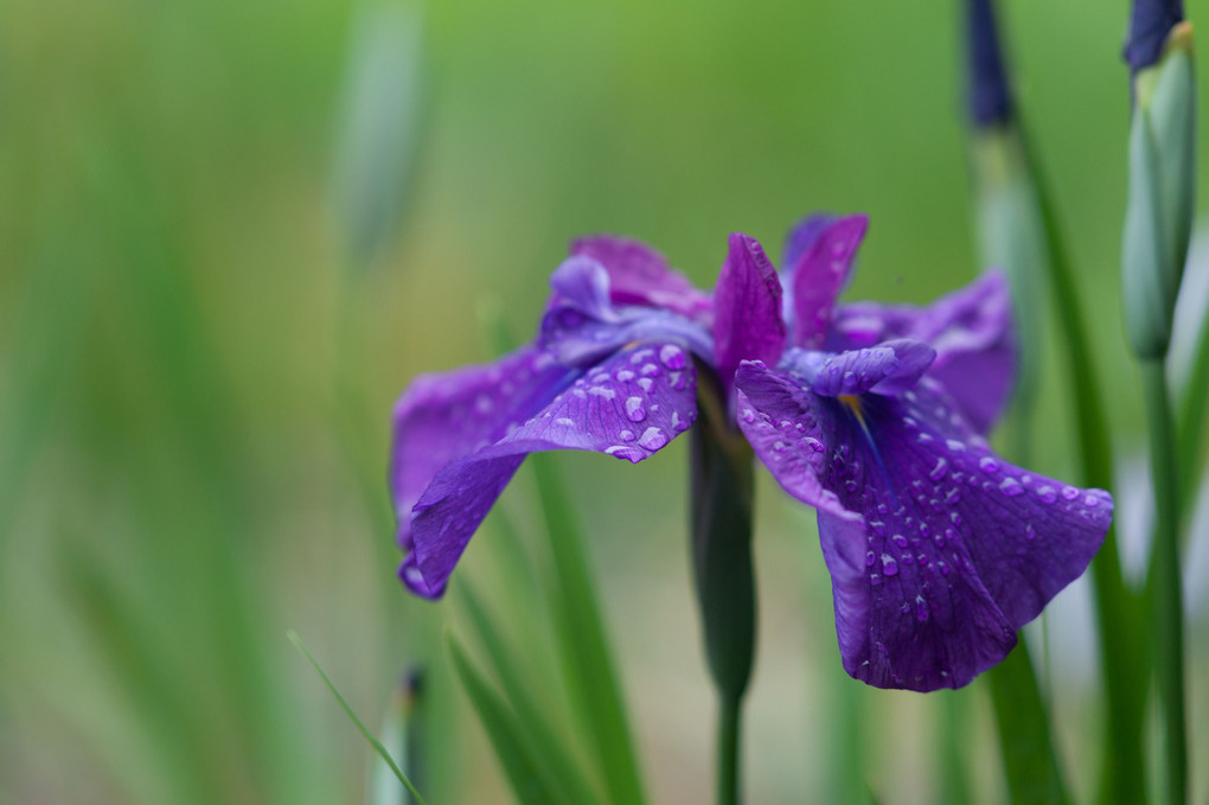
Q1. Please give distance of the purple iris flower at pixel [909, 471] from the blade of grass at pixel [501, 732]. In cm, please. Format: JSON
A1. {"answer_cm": 9.1}

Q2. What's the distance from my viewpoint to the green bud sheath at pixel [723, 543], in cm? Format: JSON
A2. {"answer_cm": 29.6}

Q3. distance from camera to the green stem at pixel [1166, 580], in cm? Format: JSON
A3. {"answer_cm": 28.6}

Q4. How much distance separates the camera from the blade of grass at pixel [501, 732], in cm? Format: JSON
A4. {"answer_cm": 29.5}

